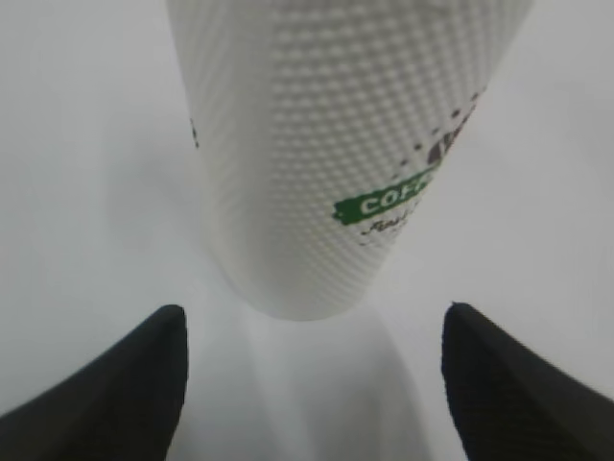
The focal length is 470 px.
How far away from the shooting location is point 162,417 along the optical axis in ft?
0.328

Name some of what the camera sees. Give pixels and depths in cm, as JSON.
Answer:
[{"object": "cup", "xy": [317, 144], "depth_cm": 9.4}]

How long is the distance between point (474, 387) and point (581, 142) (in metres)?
0.201

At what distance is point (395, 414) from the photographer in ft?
0.447

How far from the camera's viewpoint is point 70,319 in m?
0.144

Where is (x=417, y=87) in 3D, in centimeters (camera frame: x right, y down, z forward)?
(2.0, -2.3, 8.5)

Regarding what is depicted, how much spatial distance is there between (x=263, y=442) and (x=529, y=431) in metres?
0.072

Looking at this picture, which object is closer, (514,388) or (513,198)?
(514,388)

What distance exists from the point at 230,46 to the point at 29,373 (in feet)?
0.353

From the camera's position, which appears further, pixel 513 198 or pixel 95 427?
pixel 513 198

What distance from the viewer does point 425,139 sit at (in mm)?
100

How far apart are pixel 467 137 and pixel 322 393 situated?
0.158 m

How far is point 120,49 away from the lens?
0.261m

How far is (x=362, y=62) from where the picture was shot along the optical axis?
78mm

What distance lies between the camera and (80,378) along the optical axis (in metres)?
0.082

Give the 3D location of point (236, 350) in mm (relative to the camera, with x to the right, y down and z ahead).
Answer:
(-22, 41, 144)

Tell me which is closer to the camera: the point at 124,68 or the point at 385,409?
the point at 385,409

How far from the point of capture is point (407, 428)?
5.26 inches
